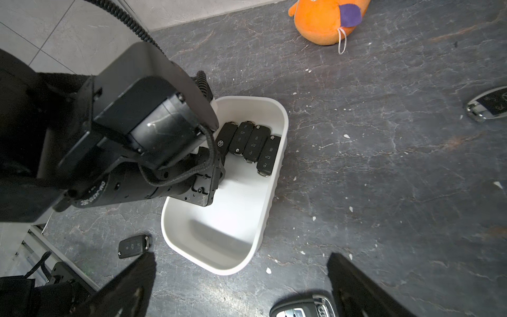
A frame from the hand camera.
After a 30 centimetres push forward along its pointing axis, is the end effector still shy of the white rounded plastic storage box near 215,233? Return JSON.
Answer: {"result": false}
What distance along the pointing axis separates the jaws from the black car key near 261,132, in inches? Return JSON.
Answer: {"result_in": 9.5}
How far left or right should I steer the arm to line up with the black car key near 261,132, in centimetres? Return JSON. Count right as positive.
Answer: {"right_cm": 2.9}
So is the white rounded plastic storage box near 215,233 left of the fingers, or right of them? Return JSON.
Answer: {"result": "left"}
